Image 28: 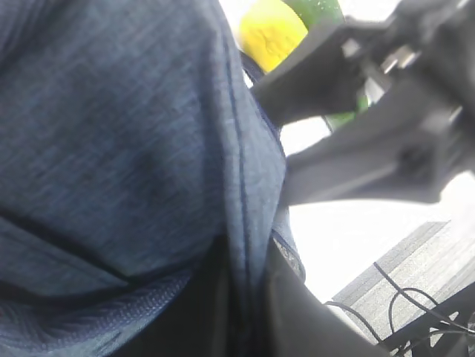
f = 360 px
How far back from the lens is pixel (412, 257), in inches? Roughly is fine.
67

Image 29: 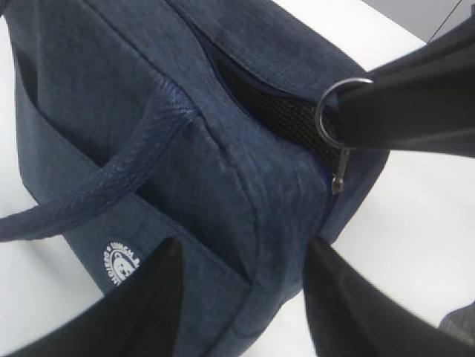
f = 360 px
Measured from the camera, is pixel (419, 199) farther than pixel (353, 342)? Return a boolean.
true

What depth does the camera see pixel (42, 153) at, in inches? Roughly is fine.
8

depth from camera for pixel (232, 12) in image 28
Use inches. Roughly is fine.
12

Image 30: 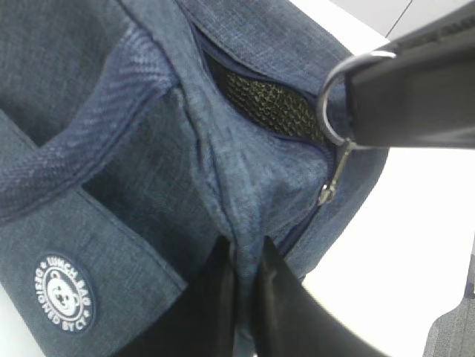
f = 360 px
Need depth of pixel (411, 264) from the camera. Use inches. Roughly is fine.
13

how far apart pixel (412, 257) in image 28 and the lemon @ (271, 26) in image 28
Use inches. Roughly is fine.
66

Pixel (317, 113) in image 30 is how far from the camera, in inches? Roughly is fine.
5

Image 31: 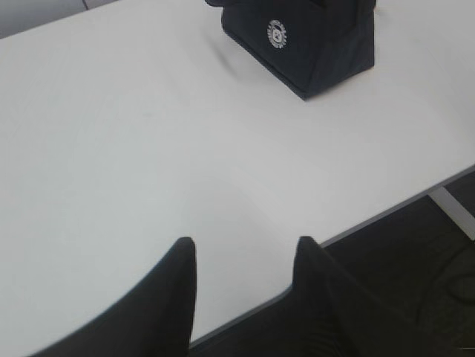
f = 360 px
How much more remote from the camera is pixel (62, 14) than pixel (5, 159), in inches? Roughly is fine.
9

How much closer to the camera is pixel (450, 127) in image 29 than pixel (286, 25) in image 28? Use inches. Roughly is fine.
7

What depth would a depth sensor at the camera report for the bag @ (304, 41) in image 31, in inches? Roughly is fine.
17

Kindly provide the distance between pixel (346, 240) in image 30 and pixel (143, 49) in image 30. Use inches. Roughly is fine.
11

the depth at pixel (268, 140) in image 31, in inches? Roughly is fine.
18

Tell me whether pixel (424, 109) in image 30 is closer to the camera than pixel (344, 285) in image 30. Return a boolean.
true

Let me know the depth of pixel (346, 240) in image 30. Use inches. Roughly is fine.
13

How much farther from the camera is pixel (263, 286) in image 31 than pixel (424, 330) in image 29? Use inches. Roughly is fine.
11

